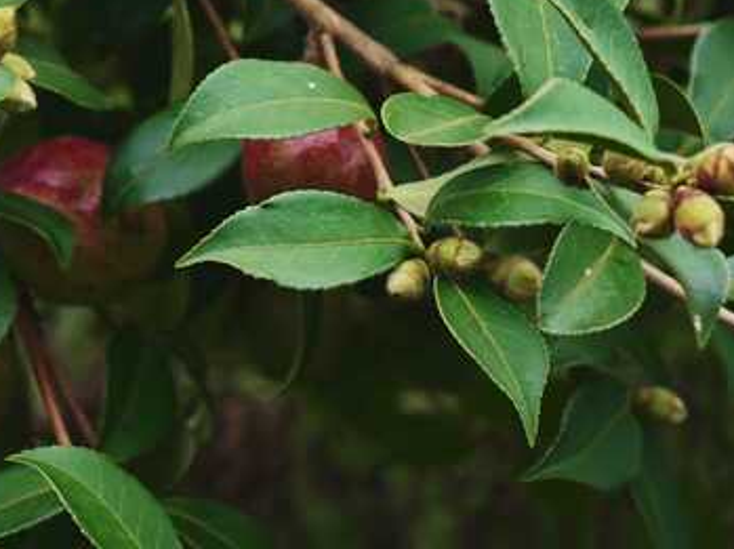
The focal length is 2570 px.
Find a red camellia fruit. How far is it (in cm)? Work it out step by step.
Pixel: (91, 230)
Edges: (28, 148), (120, 289)
Apparent size = √((120 - 28)² + (289 - 148)²) = 168 px
True size ≈ 5.7 cm
Depth = focal length · true size / apparent size = 2570 · 5.7 / 168 = 87.2 cm
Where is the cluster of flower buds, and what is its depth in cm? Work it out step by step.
Pixel: (680, 215)
Edges: (634, 209), (724, 221)
Apparent size = √((724 - 634)² + (221 - 209)²) = 91 px
True size ≈ 2.4 cm
Depth = focal length · true size / apparent size = 2570 · 2.4 / 91 = 67.8 cm
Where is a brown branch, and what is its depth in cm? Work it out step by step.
Pixel: (369, 141)
Edges: (320, 32), (421, 249)
Apparent size = √((421 - 320)² + (249 - 32)²) = 239 px
True size ≈ 7.6 cm
Depth = focal length · true size / apparent size = 2570 · 7.6 / 239 = 81.7 cm
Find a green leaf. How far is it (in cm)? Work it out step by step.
Pixel: (306, 240)
Edges: (177, 261), (406, 236)
Apparent size = √((406 - 177)² + (261 - 236)²) = 230 px
True size ≈ 6.4 cm
Depth = focal length · true size / apparent size = 2570 · 6.4 / 230 = 71.5 cm
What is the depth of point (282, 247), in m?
0.71
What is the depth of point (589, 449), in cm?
84.6
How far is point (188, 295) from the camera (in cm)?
93.9
